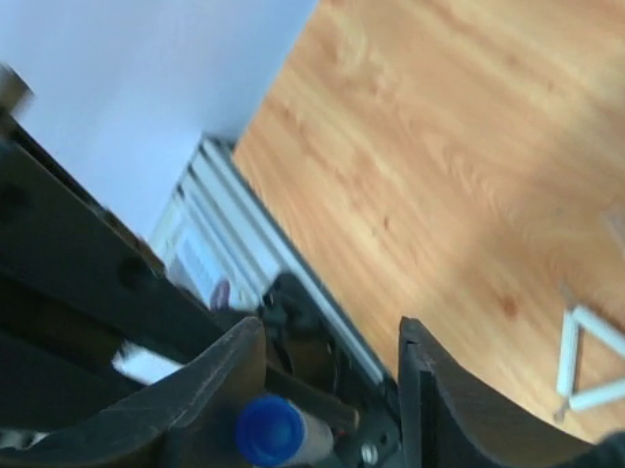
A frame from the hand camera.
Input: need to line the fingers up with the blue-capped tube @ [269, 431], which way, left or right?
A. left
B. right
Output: A. left
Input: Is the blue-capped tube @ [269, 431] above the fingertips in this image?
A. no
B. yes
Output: A. no
